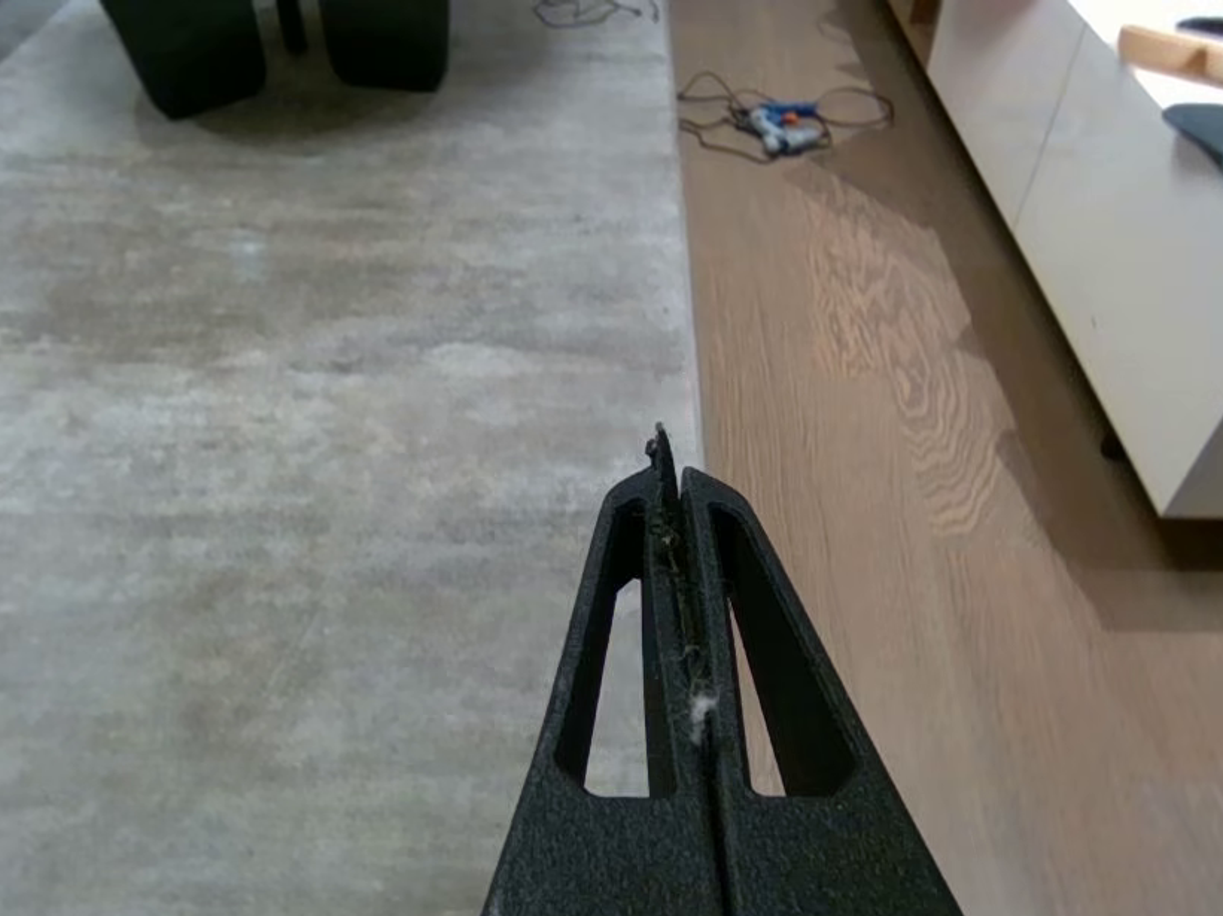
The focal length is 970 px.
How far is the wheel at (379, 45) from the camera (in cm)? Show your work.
Actual size ≈ 24.5 cm
Opposite edges: (325, 45), (447, 45)
Apparent size = 447 - 325 = 122 px
Distance = focal length × actual size / apparent size = 970 × 24.5 / 122 = 194.8 cm
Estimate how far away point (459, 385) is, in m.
1.320
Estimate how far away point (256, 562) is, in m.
1.111
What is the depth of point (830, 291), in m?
1.481
